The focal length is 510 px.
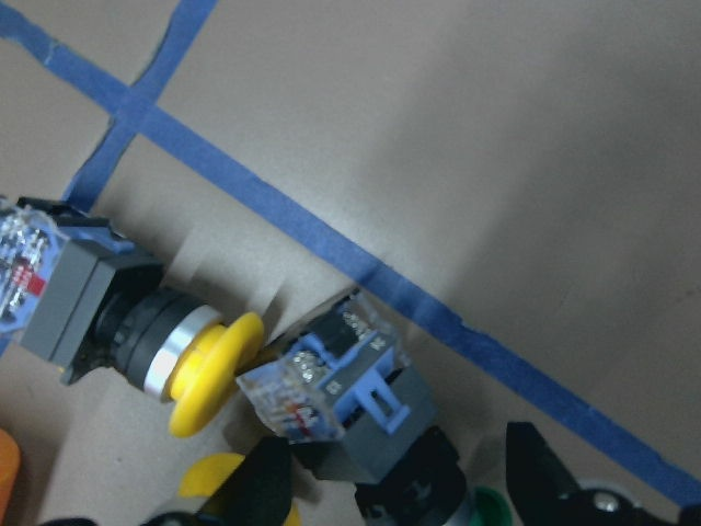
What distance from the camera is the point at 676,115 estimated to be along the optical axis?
0.497ft

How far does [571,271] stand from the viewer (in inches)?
6.19

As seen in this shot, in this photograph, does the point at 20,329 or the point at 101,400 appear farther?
the point at 101,400

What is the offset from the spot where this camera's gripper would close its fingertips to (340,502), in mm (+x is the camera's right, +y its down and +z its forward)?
(-17, 21, 8)

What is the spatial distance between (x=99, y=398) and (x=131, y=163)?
7.9 centimetres

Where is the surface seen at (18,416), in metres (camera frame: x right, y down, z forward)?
(-0.115, 0.052, 0.173)

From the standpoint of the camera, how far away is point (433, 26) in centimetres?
15.4

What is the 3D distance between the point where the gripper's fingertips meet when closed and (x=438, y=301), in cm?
4.8

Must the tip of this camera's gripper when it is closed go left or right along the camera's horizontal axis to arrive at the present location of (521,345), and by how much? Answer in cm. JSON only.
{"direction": "right", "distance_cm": 4.1}

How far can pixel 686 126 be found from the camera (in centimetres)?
15.2

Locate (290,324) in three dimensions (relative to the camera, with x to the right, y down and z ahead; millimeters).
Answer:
(-20, 19, 164)

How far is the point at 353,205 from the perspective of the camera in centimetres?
16.0

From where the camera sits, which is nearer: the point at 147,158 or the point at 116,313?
the point at 116,313

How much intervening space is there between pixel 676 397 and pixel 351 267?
109 mm

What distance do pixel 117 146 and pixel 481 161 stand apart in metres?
0.115

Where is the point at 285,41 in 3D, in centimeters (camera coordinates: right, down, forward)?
(-2.1, -6.9, 15.7)

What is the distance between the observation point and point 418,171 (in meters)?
0.158

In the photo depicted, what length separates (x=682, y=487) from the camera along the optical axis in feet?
0.525

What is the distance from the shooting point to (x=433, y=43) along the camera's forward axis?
15.4 centimetres

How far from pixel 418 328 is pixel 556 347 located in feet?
0.143

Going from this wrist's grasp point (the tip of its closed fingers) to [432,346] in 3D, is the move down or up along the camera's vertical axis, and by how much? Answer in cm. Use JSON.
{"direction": "up", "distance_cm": 3.1}

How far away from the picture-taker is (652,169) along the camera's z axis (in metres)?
0.153

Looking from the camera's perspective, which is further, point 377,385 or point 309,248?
point 309,248

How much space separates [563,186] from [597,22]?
0.162ft

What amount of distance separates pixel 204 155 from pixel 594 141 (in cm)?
12.1
